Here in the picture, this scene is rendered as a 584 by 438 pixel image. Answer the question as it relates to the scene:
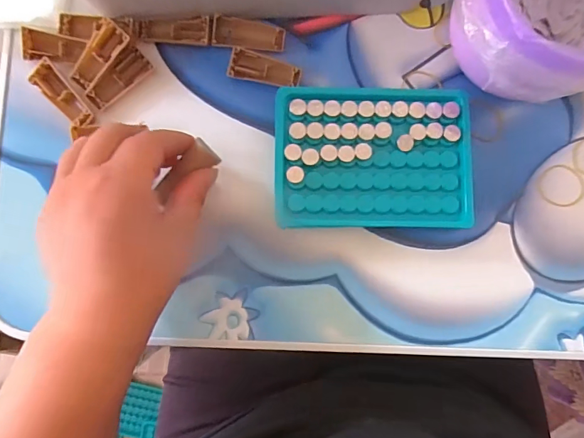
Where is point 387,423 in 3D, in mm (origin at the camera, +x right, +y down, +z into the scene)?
(64, 137, 280)

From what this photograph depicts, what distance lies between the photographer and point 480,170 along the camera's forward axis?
1.003ft

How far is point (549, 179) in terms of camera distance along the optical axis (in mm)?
302

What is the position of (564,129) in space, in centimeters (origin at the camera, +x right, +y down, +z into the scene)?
(20.1, -6.6, 30.4)

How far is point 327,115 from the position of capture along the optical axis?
284 millimetres

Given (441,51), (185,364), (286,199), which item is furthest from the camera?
(185,364)

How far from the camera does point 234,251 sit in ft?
0.955

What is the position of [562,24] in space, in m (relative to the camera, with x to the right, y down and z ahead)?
(0.175, -0.126, 0.267)

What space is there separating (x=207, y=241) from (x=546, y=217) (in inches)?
9.47

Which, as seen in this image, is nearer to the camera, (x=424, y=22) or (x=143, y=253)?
(x=143, y=253)

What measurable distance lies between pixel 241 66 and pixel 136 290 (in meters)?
0.168

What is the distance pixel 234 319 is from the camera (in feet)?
0.949

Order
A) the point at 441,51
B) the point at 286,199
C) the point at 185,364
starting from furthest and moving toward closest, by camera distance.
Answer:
1. the point at 185,364
2. the point at 441,51
3. the point at 286,199

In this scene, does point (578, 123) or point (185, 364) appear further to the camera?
point (185, 364)

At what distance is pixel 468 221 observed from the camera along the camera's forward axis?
0.279 m

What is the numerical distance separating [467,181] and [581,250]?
0.101 metres

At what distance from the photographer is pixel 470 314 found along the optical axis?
29.6 cm

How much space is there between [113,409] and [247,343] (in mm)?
88

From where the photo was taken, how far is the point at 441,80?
307 mm

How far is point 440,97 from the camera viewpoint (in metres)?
0.284

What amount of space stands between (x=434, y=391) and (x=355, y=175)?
20.0 cm

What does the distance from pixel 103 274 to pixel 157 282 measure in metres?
0.029

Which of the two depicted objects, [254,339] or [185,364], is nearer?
[254,339]
